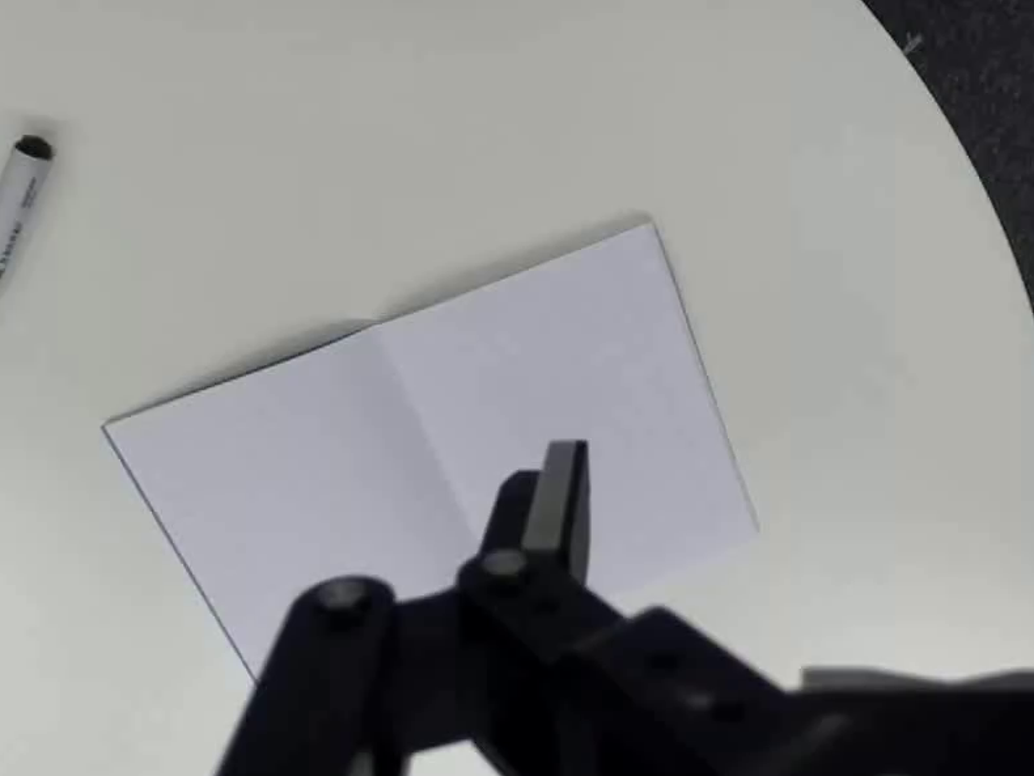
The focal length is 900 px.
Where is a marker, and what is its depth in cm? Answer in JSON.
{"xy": [5, 233], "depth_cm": 48.3}
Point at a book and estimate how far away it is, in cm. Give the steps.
Location: (403, 418)
Opposite edges: (190, 574), (709, 382)
Span in pixels = √((709 - 190)² + (574 - 382)²) = 553 px
Physical span ≈ 35.0 cm
Depth = focal length × physical span / span in pixels = 900 × 35.0 / 553 = 57.0 cm
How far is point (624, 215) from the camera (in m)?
0.53
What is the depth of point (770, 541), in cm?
61.4
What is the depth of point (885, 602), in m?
0.64
